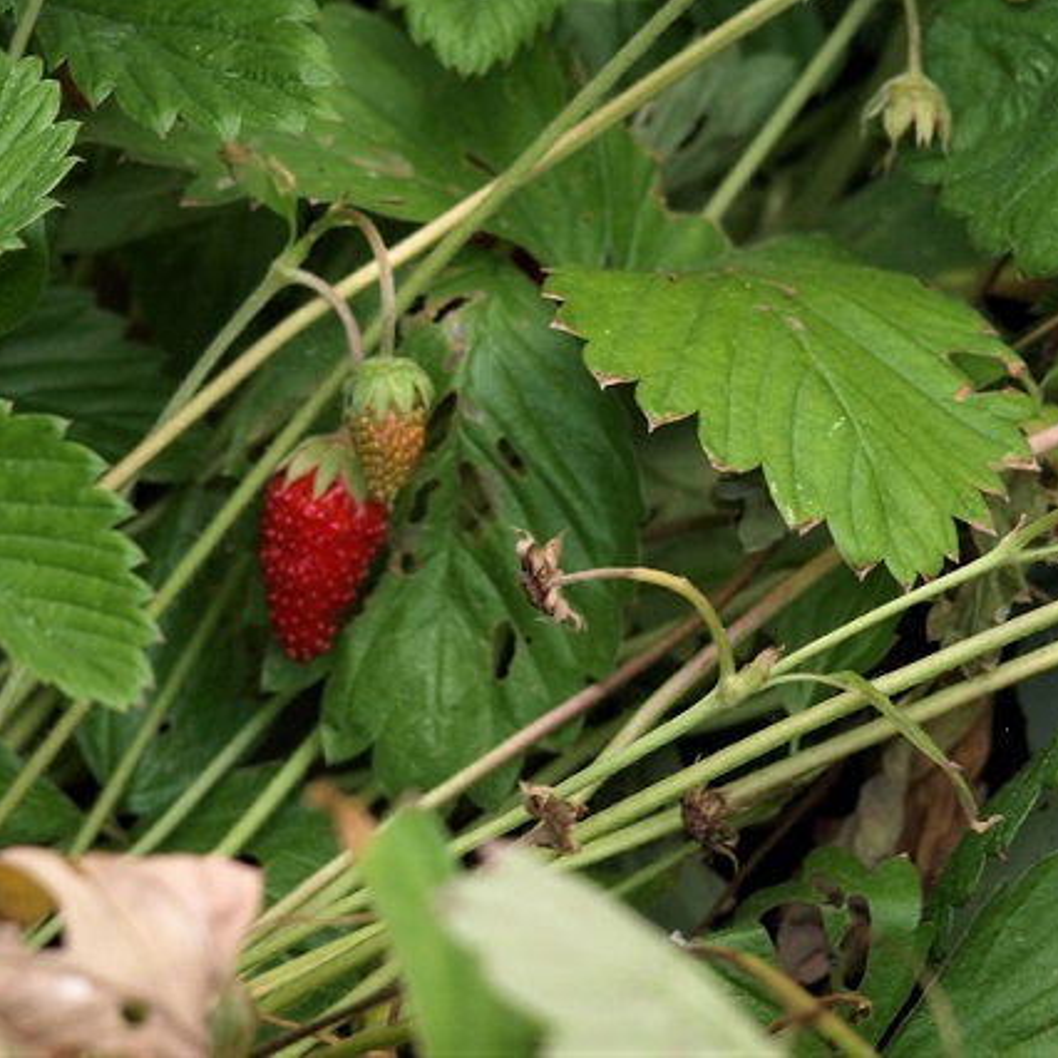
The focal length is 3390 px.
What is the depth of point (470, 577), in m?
0.299
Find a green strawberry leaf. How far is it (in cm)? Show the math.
Pixel: (468, 562)
Edges: (418, 786), (547, 309)
Apparent size = sqrt((547 - 418)^2 + (786 - 309)^2) = 494 px
Physical size ≈ 4.4 cm
Depth = focal length * physical size / apparent size = 3390 * 4.4 / 494 = 30.2 cm
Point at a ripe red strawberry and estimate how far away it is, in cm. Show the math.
Pixel: (316, 545)
Edges: (301, 659), (329, 435)
Apparent size = sqrt((329 - 301)^2 + (659 - 435)^2) = 226 px
Physical size ≈ 1.9 cm
Depth = focal length * physical size / apparent size = 3390 * 1.9 / 226 = 28.5 cm
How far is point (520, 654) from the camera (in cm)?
29.5
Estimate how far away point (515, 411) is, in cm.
30.3
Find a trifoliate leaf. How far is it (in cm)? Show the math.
Pixel: (815, 386)
Edges: (557, 271), (999, 480)
Apparent size = sqrt((999 - 557)^2 + (480 - 271)^2) = 489 px
Physical size ≈ 4.1 cm
Depth = focal length * physical size / apparent size = 3390 * 4.1 / 489 = 28.4 cm
